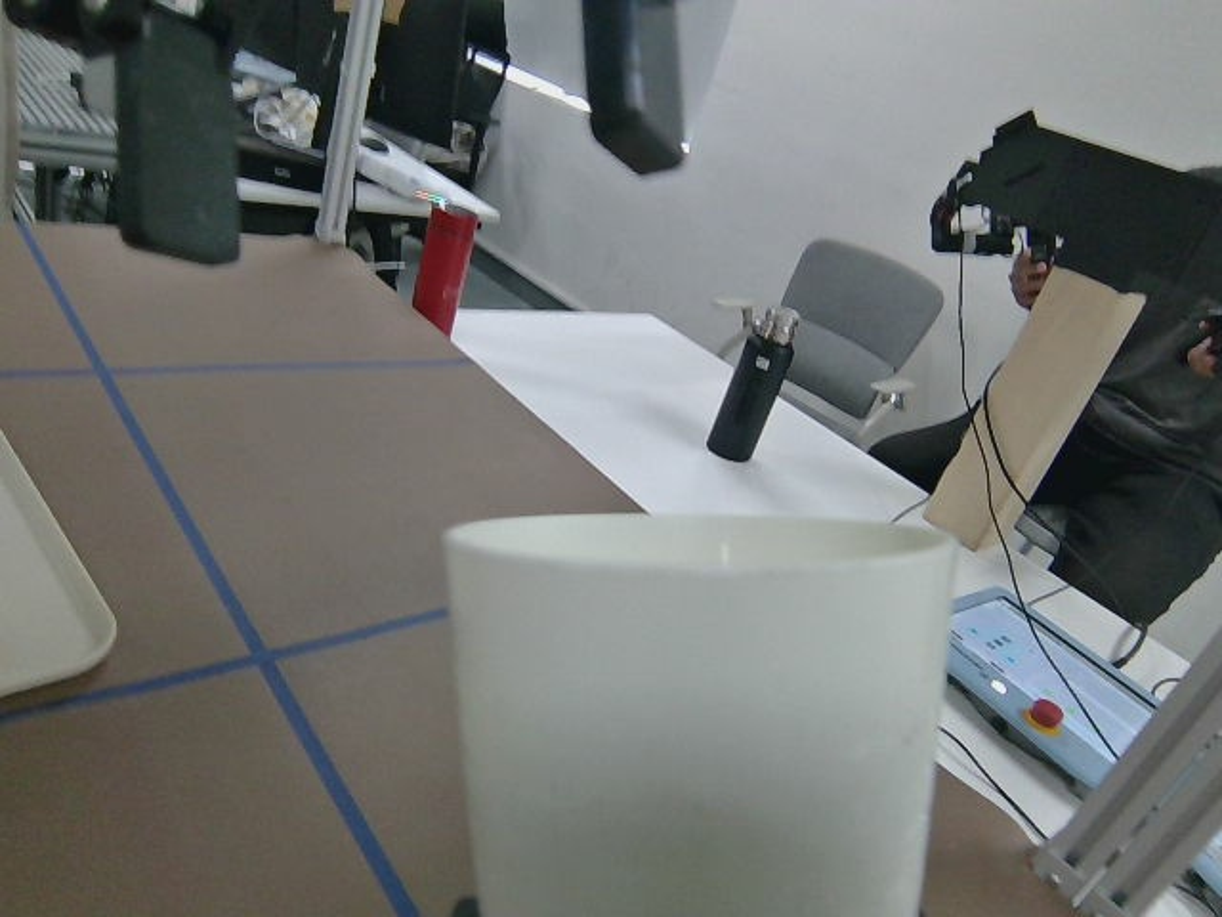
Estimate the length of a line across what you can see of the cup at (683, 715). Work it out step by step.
True size ~ 6.8 cm
Edge pixels: (461, 715), (938, 715)
Size in the image = 938 - 461 = 477 px
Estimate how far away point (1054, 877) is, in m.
0.572
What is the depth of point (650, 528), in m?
0.218
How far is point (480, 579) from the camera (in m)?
0.127
